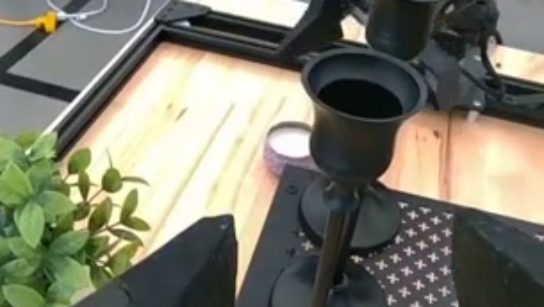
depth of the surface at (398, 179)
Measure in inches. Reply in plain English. The estimated depth of the surface at (398, 179) from the camera is 24.2 in.
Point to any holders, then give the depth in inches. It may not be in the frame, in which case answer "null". (359, 132), 5.6 in
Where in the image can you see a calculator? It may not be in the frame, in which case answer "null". null
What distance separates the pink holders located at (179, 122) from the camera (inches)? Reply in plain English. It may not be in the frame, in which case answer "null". null
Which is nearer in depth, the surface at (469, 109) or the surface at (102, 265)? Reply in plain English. Between the surface at (102, 265) and the surface at (469, 109), the nearer to the camera turns out to be the surface at (102, 265).
